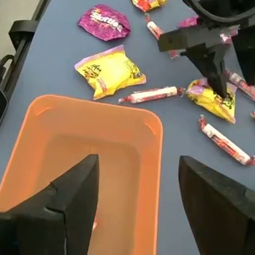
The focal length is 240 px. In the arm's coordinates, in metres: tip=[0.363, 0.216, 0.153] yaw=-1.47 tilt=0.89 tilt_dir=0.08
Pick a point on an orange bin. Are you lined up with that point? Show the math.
Orange bin: pixel (39, 132)
Going straight down, the gripper lands at: (126, 218)
Offset right in the picture: about -0.092 m
Offset up in the picture: about 0.078 m
Picture right, in the arm's axes = (cos(yaw), sin(yaw)) = (cos(-1.47), sin(-1.47)) = (0.101, -0.995)
Picture up, in the arm's axes = (-sin(yaw), cos(yaw)) = (0.995, 0.101)
Move = offset right * picture right + offset up * picture up = -0.092 * (0.101, -0.995) + 0.078 * (0.995, 0.101) = (0.068, 0.099) m
Target = tip + move = (0.363, 0.216) + (0.068, 0.099) = (0.431, 0.315) m
Distance to move = sqrt(0.068^2 + 0.099^2) = 0.120 m
Lined up (within 0.02 m)? 0.120 >= 0.02, so no
